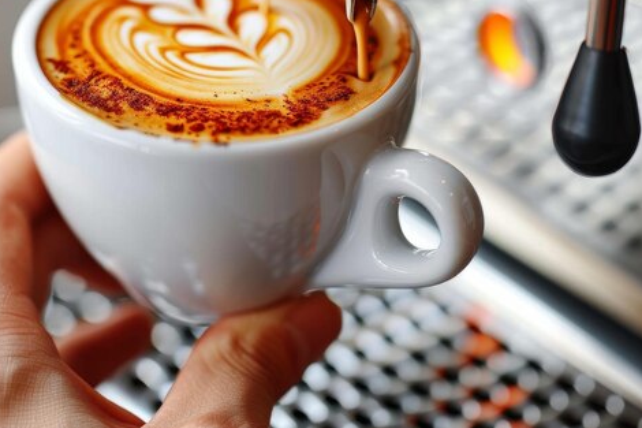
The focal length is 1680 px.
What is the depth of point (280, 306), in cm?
42.4
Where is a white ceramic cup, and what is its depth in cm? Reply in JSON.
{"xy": [243, 192], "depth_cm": 38.1}
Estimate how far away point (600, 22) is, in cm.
35.3
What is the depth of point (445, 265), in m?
0.389
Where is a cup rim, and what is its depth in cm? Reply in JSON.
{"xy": [168, 142], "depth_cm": 37.8}
